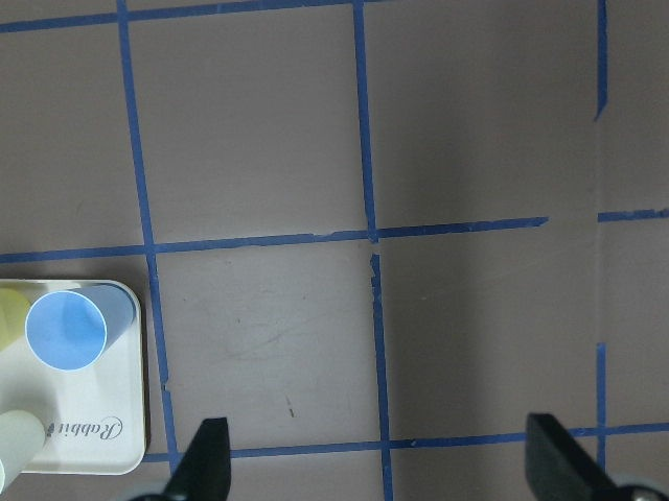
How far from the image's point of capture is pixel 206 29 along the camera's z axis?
49.5cm

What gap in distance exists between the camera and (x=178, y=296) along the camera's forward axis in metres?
0.531

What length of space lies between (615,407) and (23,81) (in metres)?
0.729

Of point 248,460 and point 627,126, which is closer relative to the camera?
point 627,126

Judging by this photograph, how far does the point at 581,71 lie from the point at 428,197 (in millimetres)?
201

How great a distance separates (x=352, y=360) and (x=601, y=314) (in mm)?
276

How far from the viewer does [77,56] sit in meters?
0.500

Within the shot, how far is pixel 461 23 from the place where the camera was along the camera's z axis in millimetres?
491

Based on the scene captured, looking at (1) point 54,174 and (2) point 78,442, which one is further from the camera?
(2) point 78,442

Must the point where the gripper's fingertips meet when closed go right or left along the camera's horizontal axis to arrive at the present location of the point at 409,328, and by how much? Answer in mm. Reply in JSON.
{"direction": "right", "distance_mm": 66}

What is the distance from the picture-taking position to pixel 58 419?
0.548m

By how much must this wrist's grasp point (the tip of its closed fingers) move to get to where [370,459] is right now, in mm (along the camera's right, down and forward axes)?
(25, 179, 391)

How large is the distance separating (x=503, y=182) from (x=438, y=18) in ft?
0.590

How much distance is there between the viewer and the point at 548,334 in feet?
1.740

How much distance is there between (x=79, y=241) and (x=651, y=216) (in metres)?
0.613

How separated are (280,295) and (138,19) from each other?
32.1 centimetres

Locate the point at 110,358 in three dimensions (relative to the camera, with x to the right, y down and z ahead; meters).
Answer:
(-0.252, 0.118, 0.538)

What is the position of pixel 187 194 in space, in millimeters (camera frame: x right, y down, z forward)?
(-160, -62, 517)

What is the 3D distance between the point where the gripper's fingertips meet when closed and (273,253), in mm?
376

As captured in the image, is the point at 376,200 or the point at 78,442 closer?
the point at 376,200

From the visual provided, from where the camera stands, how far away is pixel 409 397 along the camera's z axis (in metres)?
0.542

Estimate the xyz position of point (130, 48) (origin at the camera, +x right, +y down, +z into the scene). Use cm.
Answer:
(-21.3, -21.0, 49.8)

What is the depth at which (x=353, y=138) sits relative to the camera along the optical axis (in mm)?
507

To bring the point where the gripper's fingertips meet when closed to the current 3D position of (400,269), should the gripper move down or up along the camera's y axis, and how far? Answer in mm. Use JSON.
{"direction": "up", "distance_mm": 39}

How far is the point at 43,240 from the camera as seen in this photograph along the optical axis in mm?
525
